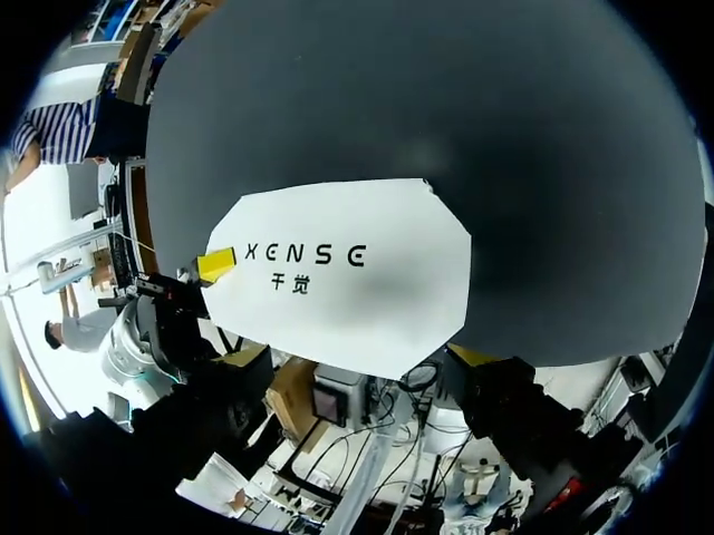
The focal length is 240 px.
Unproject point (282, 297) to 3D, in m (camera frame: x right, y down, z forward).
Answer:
(-0.062, 0.023, 0.181)

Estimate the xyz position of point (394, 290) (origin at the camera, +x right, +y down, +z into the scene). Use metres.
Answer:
(0.023, 0.015, 0.155)

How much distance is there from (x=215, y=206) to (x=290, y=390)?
1065mm

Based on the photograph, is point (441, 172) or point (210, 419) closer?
point (210, 419)

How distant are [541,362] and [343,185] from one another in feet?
0.909

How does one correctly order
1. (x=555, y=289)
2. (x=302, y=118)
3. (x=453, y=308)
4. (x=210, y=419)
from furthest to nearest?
1. (x=302, y=118)
2. (x=555, y=289)
3. (x=453, y=308)
4. (x=210, y=419)

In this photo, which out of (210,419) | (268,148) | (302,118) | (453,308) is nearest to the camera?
(210,419)

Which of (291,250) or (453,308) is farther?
(291,250)

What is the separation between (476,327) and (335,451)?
1.916m

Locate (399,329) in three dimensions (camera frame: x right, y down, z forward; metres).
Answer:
(0.026, 0.040, 0.150)

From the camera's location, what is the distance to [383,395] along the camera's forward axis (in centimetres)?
107.1

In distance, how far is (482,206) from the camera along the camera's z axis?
17.6cm

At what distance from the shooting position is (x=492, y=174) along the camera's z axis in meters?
0.164

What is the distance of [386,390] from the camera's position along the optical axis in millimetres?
1065

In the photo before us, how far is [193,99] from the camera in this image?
0.883 feet

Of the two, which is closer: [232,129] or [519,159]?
[519,159]

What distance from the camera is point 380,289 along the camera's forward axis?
15.8 centimetres

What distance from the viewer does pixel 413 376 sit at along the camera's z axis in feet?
3.392

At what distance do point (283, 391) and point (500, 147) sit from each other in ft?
4.072

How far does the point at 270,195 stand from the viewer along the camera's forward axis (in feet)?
0.701

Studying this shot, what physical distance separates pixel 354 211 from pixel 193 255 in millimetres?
367

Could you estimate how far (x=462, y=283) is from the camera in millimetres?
143
